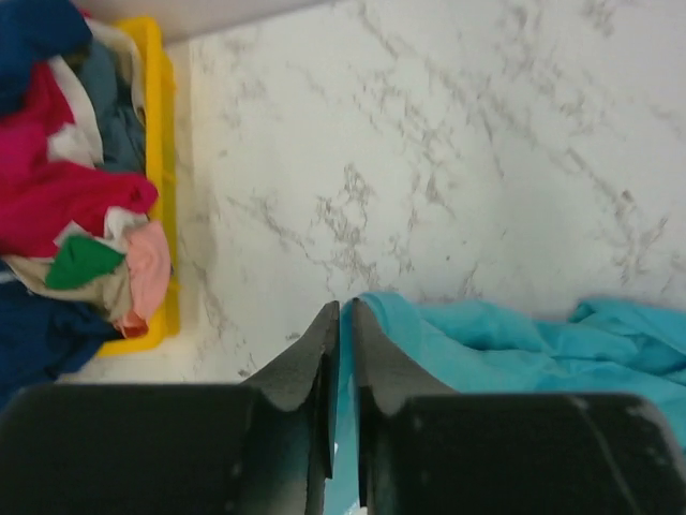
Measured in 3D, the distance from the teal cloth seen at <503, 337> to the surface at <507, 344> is 0.008m.
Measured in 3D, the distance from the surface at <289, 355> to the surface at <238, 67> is 0.503m.
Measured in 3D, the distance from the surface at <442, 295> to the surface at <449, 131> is 0.178m.
